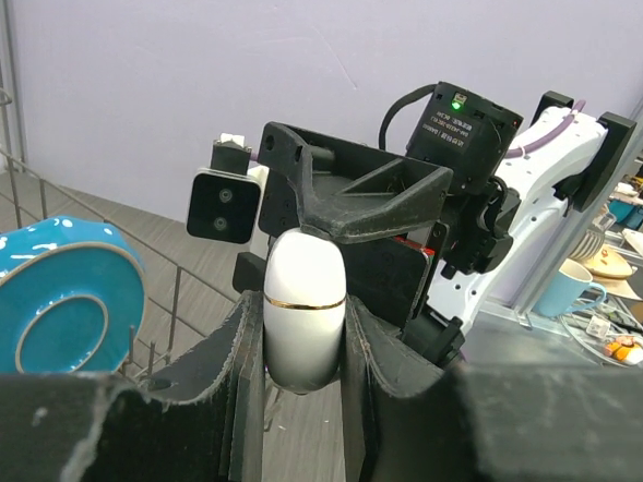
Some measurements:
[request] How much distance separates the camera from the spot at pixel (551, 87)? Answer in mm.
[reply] About 648 mm
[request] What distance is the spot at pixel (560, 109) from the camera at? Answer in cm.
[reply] About 44.6 cm
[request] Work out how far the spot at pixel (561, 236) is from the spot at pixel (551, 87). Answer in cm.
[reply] About 25.2 cm
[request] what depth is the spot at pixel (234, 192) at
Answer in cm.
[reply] About 26.0 cm
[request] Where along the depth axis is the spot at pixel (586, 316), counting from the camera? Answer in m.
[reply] About 0.869 m
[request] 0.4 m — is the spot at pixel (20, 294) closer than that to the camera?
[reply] Yes
